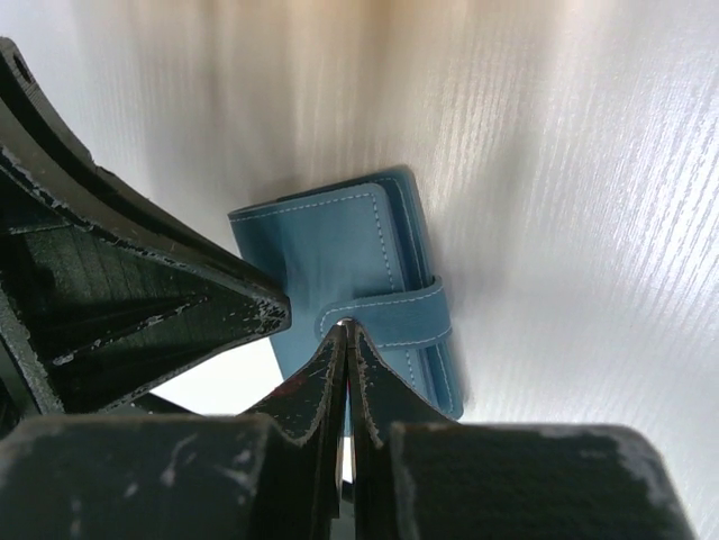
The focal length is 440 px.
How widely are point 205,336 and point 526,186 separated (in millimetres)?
122

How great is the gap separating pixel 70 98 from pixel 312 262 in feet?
0.52

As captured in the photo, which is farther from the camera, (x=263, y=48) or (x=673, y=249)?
(x=263, y=48)

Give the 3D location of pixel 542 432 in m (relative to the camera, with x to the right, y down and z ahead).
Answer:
(0.014, 0.012, 0.034)

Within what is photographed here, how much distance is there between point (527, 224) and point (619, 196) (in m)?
0.03

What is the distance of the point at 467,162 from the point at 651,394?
0.336ft

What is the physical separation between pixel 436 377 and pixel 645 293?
0.08m

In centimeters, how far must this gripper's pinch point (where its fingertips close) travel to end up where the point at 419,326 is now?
2.6

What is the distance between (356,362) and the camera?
4.20 inches

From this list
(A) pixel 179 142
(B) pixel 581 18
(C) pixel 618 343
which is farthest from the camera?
(A) pixel 179 142

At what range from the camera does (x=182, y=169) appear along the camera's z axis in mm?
203

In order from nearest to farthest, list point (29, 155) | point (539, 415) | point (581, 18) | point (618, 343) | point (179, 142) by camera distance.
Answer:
point (29, 155) → point (581, 18) → point (618, 343) → point (539, 415) → point (179, 142)

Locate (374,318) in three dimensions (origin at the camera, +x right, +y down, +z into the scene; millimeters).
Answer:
(6, 17, 162)

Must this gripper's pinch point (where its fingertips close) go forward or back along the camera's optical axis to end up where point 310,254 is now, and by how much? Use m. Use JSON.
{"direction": "forward", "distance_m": 0.022}

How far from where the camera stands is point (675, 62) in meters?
0.12

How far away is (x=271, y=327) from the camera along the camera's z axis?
168 millimetres

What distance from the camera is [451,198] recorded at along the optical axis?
0.515ft

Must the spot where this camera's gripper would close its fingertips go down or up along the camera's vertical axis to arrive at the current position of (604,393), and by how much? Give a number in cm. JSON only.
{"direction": "down", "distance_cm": 2.3}

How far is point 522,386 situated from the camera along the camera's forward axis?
6.71 inches

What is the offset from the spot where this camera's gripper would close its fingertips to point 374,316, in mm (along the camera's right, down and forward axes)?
(9, -4, 12)

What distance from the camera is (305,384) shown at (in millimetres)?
93

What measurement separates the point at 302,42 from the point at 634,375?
16.7cm

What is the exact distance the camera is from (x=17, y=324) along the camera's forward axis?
11.3 cm

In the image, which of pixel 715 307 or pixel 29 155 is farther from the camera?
pixel 715 307

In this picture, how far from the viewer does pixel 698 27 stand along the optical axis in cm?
11.4

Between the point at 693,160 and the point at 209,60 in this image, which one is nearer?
the point at 693,160

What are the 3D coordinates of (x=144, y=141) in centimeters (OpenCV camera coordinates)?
(-10.2, -6.3, 20.7)
